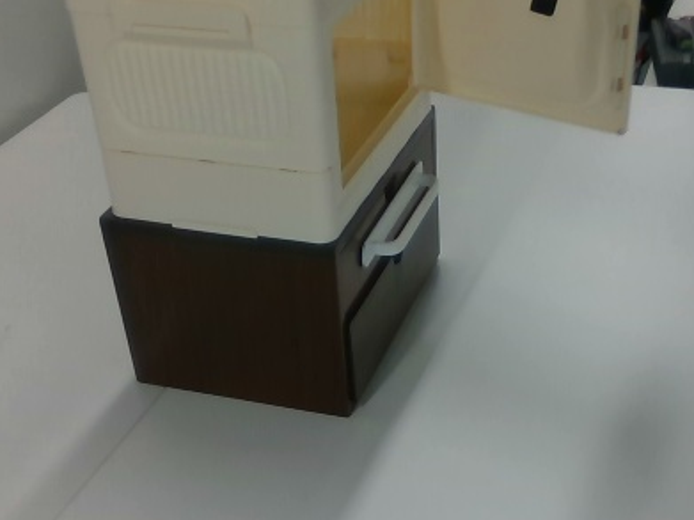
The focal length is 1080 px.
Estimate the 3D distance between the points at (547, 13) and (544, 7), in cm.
0.9
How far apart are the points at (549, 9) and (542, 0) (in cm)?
1.2
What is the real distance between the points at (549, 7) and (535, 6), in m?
0.013
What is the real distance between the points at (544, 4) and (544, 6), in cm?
0.2
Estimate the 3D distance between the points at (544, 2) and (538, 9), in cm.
1.2
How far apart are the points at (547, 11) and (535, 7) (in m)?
0.012
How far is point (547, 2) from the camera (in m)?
0.955
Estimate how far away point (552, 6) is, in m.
0.962
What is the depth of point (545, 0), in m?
0.954
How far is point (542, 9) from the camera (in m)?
0.968
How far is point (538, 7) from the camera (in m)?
0.963
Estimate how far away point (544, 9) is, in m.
0.962
